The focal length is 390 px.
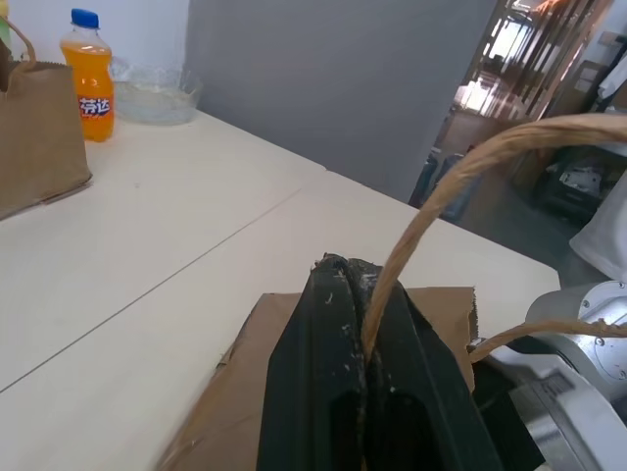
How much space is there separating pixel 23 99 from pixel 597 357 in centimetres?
46.8

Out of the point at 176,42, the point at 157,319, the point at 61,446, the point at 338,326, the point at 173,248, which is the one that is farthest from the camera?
the point at 176,42

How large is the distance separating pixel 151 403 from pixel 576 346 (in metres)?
0.255

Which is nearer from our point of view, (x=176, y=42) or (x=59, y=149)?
(x=59, y=149)

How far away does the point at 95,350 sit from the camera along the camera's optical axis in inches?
10.87

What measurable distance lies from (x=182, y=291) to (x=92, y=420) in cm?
12.7

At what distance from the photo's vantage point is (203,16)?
0.750 metres

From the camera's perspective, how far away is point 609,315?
0.213 metres

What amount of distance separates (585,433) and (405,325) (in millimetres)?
102

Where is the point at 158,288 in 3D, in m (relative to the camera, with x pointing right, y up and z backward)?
(-0.136, -0.045, -0.339)

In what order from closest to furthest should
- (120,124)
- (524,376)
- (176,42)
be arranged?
(524,376) < (120,124) < (176,42)

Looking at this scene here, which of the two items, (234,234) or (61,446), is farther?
(234,234)

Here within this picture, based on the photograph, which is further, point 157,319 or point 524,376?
point 157,319

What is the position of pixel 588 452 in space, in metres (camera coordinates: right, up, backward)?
(0.085, -0.066, -0.118)

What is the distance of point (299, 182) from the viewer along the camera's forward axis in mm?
606

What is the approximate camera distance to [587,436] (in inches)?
4.74

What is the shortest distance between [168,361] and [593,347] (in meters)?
0.267

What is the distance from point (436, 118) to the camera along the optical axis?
77.1 cm

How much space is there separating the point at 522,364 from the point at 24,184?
43.7 centimetres

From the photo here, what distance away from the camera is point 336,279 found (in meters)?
0.078

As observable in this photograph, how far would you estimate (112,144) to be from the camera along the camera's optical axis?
0.538 m

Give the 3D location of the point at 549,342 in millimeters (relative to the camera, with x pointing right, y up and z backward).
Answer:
(118, -52, -191)

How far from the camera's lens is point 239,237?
1.430 feet
